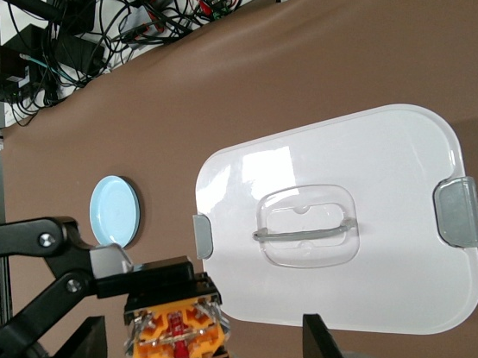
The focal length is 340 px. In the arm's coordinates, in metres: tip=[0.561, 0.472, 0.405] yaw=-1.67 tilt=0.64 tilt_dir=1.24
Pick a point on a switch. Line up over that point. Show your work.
Switch: pixel (176, 333)
Spot straight below the gripper: (349, 255)
Error right in the image ~ 0.022 m, ignoring height (the point only appears left of the landing spot because of the viewpoint)
Error up in the image ~ 0.012 m, ignoring height (the point only appears below the landing spot because of the viewpoint)
Image right, in the arm's axes = (cos(yaw), sin(yaw)) = (cos(-1.67), sin(-1.67)) = (-0.099, -0.995)
Image up, in the arm's axes = (-sin(yaw), cos(yaw)) = (0.995, -0.099)
Move = error right * image right + error up * image up = 0.022 * (-0.099, -0.995) + 0.012 * (0.995, -0.099) = (0.010, -0.023) m
Goal = tip + move = (0.561, 0.472) + (0.010, -0.023) = (0.571, 0.449) m
Distance to move = sqrt(0.010**2 + (-0.023)**2) = 0.025 m
Lined up before moving (within 0.02 m)? 0.025 >= 0.02, so no
